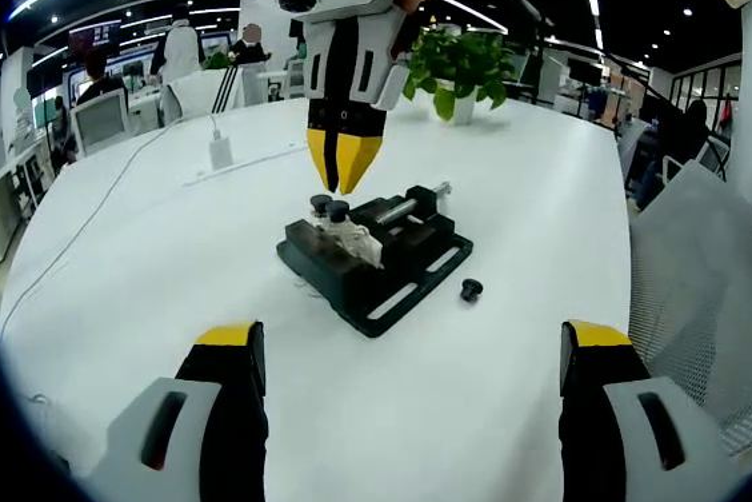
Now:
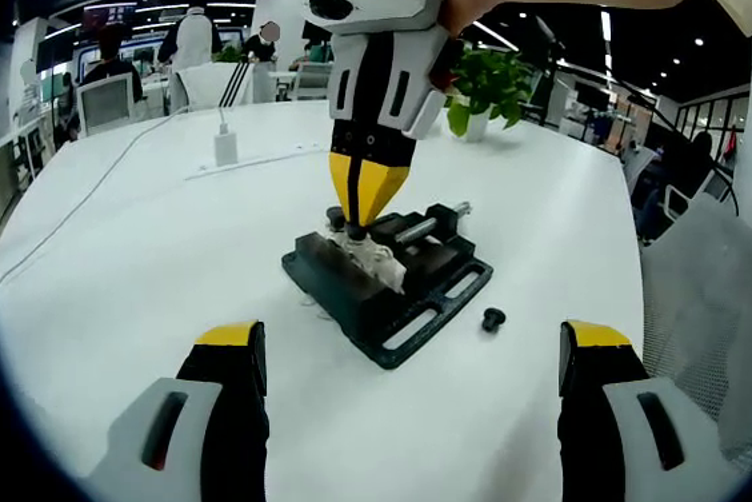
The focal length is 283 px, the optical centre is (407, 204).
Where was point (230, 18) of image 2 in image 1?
[216, 23]
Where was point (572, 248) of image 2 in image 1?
[557, 221]
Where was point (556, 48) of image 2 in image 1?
[543, 26]
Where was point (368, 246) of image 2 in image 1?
[347, 226]
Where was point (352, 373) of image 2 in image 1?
[340, 342]
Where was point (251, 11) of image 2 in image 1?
[236, 14]
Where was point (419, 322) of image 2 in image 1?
[400, 294]
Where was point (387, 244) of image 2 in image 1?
[364, 224]
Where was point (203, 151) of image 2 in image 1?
[199, 157]
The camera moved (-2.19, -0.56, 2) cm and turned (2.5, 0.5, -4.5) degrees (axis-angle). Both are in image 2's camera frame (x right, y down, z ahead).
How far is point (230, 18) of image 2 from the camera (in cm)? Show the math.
Same point in image 1: (216, 23)
Lens distortion: too large to triangulate
Depth ~ 410.1 cm
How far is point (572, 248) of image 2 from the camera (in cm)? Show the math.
Same point in image 1: (557, 221)
Lens distortion: too large to triangulate
Depth ~ 33.5 cm
